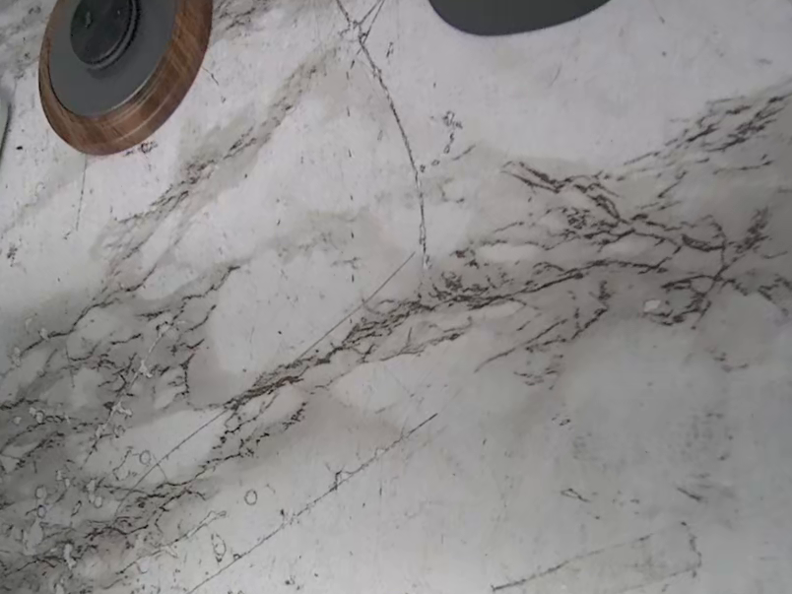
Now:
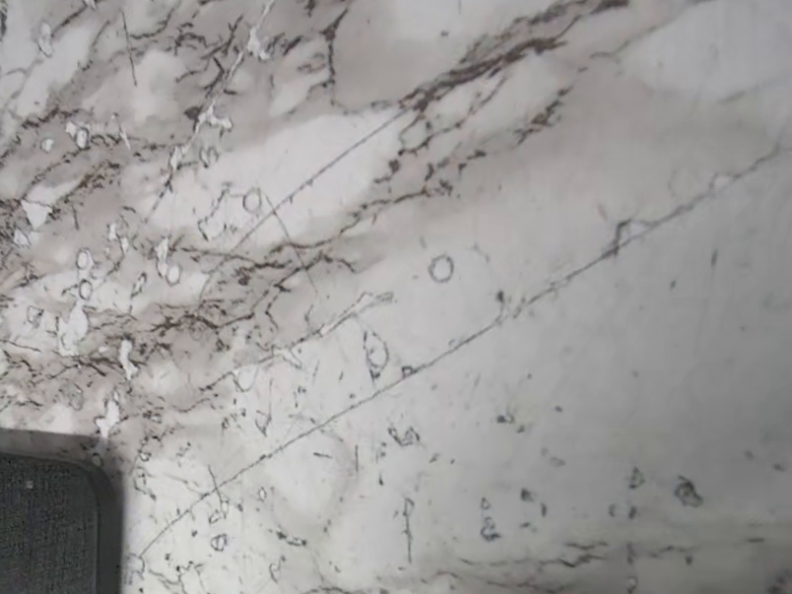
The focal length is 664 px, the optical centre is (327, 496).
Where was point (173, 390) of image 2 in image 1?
[99, 575]
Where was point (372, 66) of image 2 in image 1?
[208, 384]
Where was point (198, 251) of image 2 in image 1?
[113, 487]
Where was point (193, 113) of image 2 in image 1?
[109, 405]
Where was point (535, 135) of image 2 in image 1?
[292, 425]
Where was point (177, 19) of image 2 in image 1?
[98, 351]
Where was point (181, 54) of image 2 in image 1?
[101, 371]
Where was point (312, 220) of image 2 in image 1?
[180, 469]
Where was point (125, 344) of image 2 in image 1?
[68, 546]
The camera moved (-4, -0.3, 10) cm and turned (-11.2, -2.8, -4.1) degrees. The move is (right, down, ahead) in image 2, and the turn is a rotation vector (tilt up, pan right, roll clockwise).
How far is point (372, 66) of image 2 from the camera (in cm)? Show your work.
Match in image 1: (208, 384)
Lens distortion: small, but non-square pixels can throw off triangulation
Depth by eye ≈ 14.9 cm
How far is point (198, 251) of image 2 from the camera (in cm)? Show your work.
Match in image 1: (113, 487)
Lens distortion: small, but non-square pixels can throw off triangulation
Depth by eye ≈ 17.4 cm
